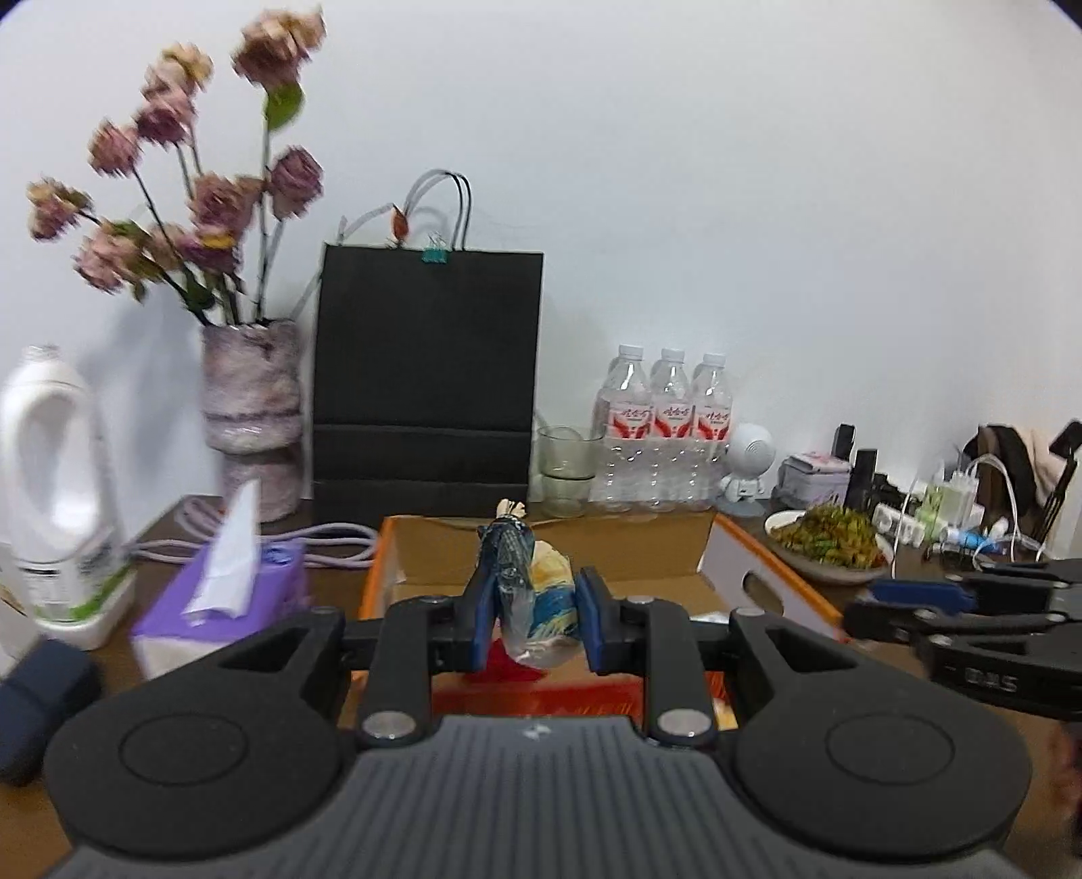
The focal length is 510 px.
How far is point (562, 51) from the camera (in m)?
0.55
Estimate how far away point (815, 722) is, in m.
0.05
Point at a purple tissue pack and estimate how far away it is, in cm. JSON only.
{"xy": [167, 639], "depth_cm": 24.3}
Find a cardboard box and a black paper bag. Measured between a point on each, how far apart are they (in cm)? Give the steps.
Cardboard box: at (693, 560), depth ≈ 51.9 cm
Black paper bag: at (426, 352), depth ≈ 54.2 cm
Difference in the image plane ≈ 36.9 cm
Depth difference = 54.2 - 51.9 = 2.3 cm
Distance = √(difference in the image plane² + depth difference²) = √(36.9² + 2.3²) = 37.0 cm
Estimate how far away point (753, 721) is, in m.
0.06
